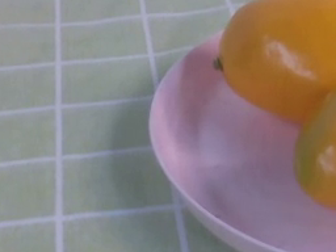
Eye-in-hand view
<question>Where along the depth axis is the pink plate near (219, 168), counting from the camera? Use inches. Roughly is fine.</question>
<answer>It's 13 inches away.</answer>
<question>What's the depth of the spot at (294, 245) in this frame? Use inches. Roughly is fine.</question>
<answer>Roughly 12 inches.</answer>
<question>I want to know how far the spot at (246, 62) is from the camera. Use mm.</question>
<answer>338 millimeters, roughly.</answer>
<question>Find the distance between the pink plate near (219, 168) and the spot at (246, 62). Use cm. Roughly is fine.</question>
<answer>It's about 5 centimeters.</answer>
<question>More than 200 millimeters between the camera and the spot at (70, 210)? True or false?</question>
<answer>true</answer>
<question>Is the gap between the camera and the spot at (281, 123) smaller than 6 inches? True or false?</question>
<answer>false</answer>
